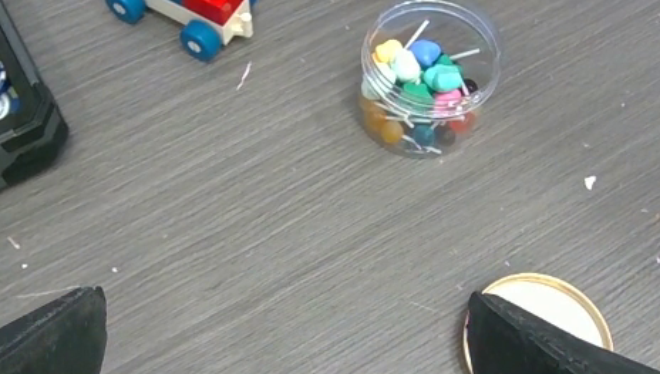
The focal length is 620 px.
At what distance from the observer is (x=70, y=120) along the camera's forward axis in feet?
1.335

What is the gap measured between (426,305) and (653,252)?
0.150 m

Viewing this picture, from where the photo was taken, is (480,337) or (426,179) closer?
(480,337)

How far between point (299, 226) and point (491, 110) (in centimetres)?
15.7

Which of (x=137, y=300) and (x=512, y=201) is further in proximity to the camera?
(x=512, y=201)

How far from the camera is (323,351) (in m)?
0.353

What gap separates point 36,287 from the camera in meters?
0.357

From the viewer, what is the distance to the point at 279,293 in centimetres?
36.6

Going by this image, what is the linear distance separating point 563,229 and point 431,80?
126mm

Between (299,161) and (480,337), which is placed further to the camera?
(299,161)

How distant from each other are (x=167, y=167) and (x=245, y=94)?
0.243 feet

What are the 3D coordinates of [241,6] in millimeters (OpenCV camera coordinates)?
(-60, -120, 417)

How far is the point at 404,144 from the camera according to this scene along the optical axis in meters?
0.403

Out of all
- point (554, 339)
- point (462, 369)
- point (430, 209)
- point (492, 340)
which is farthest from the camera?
point (430, 209)

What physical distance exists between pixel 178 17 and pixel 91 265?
0.180 metres

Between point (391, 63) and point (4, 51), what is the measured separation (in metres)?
0.240

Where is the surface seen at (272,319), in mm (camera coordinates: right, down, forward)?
(-34, 79, 359)

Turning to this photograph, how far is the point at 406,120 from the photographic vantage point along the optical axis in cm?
38.7

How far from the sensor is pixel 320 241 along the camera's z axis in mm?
382

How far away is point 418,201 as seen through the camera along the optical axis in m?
0.397

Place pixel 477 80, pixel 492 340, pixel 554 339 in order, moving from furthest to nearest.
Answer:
pixel 477 80 → pixel 492 340 → pixel 554 339

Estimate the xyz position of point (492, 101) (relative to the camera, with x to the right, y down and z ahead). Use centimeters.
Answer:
(11.1, -5.8, 43.2)

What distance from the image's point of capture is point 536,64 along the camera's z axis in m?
0.447
